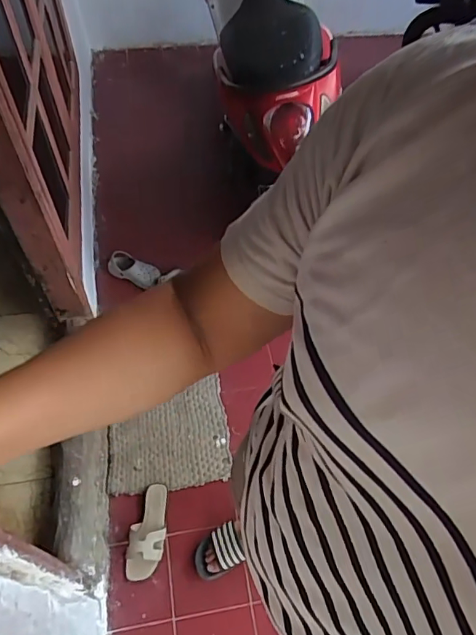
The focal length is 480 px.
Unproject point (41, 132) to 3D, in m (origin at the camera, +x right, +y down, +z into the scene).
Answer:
(-0.571, -0.538, 1.408)

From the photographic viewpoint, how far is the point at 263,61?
134.5cm

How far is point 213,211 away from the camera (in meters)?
1.996

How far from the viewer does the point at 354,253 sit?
26.3cm

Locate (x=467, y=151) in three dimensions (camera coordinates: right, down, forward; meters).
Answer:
(0.107, -0.077, 0.224)

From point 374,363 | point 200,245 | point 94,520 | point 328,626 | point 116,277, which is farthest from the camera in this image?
point 200,245

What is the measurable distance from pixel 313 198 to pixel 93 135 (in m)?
2.295

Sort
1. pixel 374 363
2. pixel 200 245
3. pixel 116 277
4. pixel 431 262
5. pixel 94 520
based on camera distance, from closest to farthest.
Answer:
1. pixel 431 262
2. pixel 374 363
3. pixel 94 520
4. pixel 116 277
5. pixel 200 245

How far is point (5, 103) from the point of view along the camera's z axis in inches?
42.18

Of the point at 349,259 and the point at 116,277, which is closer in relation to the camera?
the point at 349,259

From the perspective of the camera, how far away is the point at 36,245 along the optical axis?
1.339m

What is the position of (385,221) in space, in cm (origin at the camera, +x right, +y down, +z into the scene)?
(7.7, -5.0, 25.1)

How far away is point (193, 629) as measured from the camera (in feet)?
4.056

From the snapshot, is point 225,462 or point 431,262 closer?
point 431,262

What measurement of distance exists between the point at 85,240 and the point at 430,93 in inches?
72.67

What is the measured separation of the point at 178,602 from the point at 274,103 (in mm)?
1362

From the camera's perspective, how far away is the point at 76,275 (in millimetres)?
1503

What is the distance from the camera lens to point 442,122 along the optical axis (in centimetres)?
23.2

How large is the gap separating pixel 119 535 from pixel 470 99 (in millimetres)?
1411

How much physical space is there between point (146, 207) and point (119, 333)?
1.641 metres

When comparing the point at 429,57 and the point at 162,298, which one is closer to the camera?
the point at 429,57

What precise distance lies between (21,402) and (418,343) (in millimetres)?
255

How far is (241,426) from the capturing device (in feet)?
4.966
